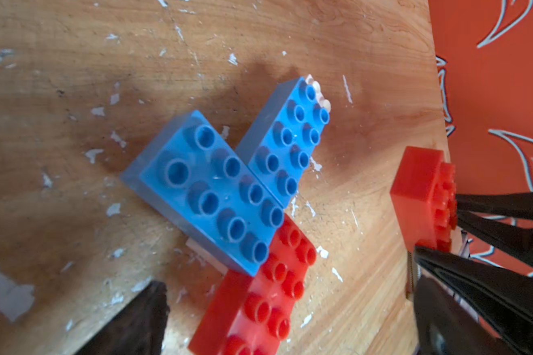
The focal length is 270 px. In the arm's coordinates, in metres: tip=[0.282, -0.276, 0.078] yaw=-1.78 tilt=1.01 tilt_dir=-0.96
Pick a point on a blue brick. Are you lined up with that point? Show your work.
Blue brick: pixel (275, 148)
Where the gripper would land if it went straight down: (192, 265)
Error right in the picture ≈ 0.017 m
Error up in the picture ≈ 0.053 m
Picture right, in the arm's axes = (cos(yaw), sin(yaw)) = (cos(-1.78), sin(-1.78)) = (-0.208, -0.978)
Picture up, in the arm's axes = (-sin(yaw), cos(yaw)) = (0.978, -0.208)
Move = error right × picture right + error up × picture up = 0.017 × (-0.208, -0.978) + 0.053 × (0.978, -0.208) = (0.048, -0.028) m
New position = tip + move = (0.282, -0.276) + (0.048, -0.028) = (0.330, -0.304) m
Distance to move = √(0.048² + (-0.028)²) = 0.056 m
Lined up (within 0.02 m)? 0.056 ≥ 0.02, so no
